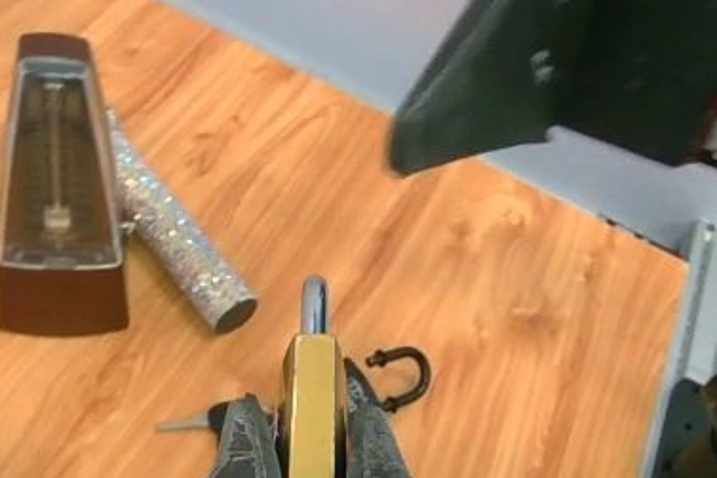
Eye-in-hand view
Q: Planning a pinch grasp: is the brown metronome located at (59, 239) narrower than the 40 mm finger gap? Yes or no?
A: No
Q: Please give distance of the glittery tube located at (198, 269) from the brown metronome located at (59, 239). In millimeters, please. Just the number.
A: 107
